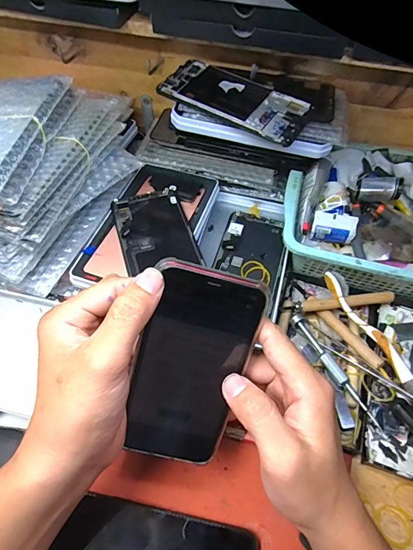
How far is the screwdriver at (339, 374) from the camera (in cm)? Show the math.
Opposite edges: (295, 313), (380, 430)
Actual size across the line of sight: about 14.1 cm
Size in the image = sqrt((380 - 295)^2 + (430 - 313)^2) = 145 px
Focal length: about 370 px
Distance = focal length * actual size / size in the image = 370 * 14.1 / 145 = 36.0 cm
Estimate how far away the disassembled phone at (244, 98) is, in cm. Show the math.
Opposite edges: (173, 72), (303, 127)
Actual size across the line of sight: about 14.7 cm
Size in the image = sqrt((303 - 173)^2 + (127 - 72)^2) = 141 px
Distance = focal length * actual size / size in the image = 370 * 14.7 / 141 = 38.6 cm
